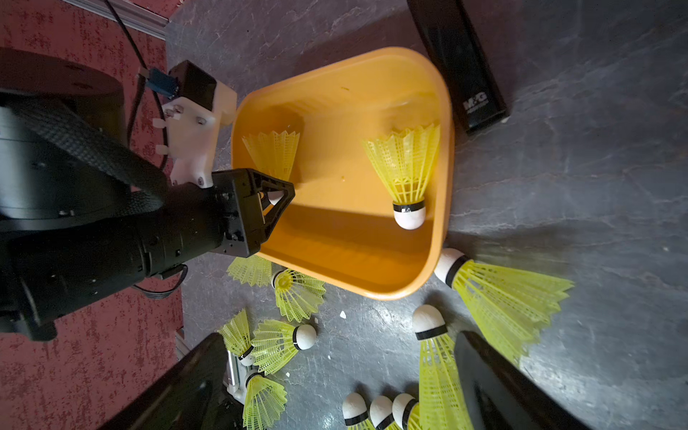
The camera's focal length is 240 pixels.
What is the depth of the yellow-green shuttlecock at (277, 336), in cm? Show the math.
True span ~ 5.9 cm
Edge pixels: (266, 320), (292, 357)
Span in the image = sqrt((292 - 266)**2 + (357 - 320)**2) = 45 px
Depth = focal length * true span / span in the image = 240 * 5.9 / 45 = 31.5 cm
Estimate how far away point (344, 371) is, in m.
0.294
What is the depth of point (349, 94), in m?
0.223
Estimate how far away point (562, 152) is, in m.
0.159
